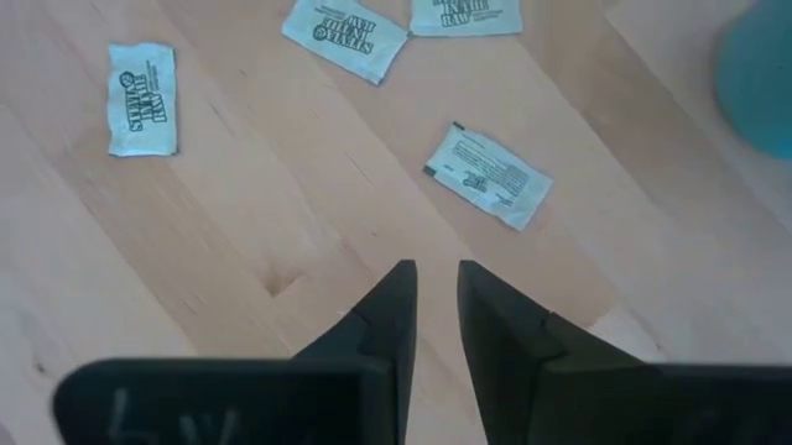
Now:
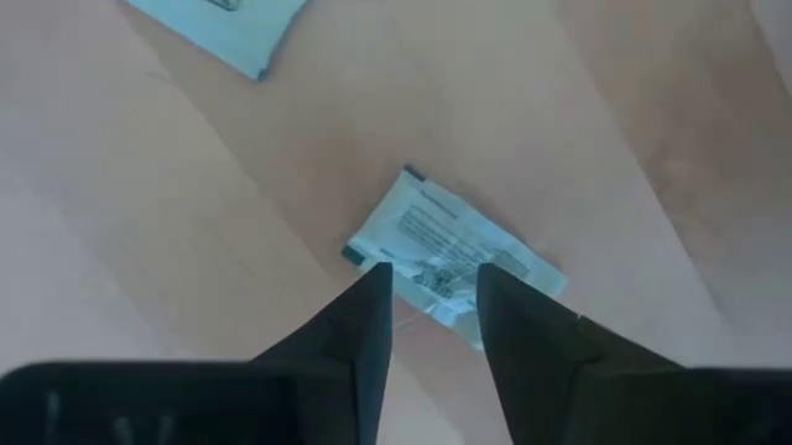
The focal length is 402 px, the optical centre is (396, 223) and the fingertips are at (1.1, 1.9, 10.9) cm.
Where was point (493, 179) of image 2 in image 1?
[501, 126]
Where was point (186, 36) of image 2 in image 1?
[344, 66]
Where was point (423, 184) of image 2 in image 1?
[464, 131]
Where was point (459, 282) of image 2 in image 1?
[489, 182]
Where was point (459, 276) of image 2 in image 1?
[489, 179]
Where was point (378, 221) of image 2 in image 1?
[441, 150]
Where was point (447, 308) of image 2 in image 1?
[484, 199]
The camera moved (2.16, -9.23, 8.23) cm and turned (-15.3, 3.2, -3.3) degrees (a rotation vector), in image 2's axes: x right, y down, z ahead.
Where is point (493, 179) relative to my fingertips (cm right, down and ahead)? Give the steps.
Same point in image 1: (501, 126)
Lens distortion: small
Corrected for the turn = (501, 126) rotated by (15.3, -3.2, 3.3) degrees = (496, 10)
Parallax in y = 10 - 179 = -169 px
Pixels from centre = 10 - 223 = -213 px
Depth = (focal length * move down - pixels from centre * move ahead) / parallax = (402 * (-9.23) - (-213) * 8.23) / (-169) = (-3710.46 - (-1752.99)) / (-169) = -1957.47 / (-169) = 11.6 cm
Right of the camera = (x - centre x) * depth / focal length = (493 - 396) * 11.6 / 402 = 2.8 cm
Down from the camera = (y - centre y) * depth / focal length = (179 - 223) * 11.6 / 402 = -1.3 cm
Offset = (right, down, depth) - fingertips = (2.8, -1.3, 11.6) - (1.1, 1.9, 10.9) = (1.7, -3.2, 0.7) cm
If I closed now, would that point be between the fingertips? no
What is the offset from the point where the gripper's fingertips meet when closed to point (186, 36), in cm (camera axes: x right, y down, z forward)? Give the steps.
Same point in image 1: (344, 66)
Lens distortion: small
Corrected for the turn = (344, 66) rotated by (15.3, -3.2, 3.3) degrees = (325, -82)
Parallax in x = 325 - 186 = 139 px
Pixels from centre = 325 - 396 = -71 px
Depth = (focal length * move right - pixels from centre * move ahead) / parallax = (402 * 2.16 - (-71) * 8.23) / 139 = (868.32 - (-584.33)) / 139 = 1452.65 / 139 = 10.5 cm
Right of the camera = (x - centre x) * depth / focal length = (186 - 396) * 10.5 / 402 = -5.5 cm
Down from the camera = (y - centre y) * depth / focal length = (36 - 223) * 10.5 / 402 = -4.9 cm
Offset = (right, down, depth) - fingertips = (-5.5, -4.9, 10.5) - (1.1, 1.9, 10.9) = (-6.6, -6.8, -0.4) cm
If I closed now, would that point be between the fingertips? no
